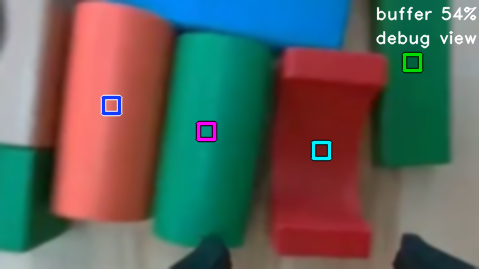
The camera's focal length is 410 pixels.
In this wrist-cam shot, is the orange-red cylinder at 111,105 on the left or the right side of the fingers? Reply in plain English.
Left!
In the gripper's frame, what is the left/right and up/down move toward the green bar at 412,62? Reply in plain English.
You'd go 0.035 metres to the right and 0.048 metres up.
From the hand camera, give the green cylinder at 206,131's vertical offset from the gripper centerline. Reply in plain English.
The green cylinder at 206,131 is 0.030 metres up.
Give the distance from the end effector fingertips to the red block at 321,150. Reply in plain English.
My estimate: 0.038 metres.
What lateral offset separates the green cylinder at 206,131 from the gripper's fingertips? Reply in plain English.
Something like 0.029 metres to the left.
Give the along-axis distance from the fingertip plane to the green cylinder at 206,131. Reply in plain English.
0.017 metres more.
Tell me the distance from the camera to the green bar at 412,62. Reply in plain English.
Approximately 0.134 metres.
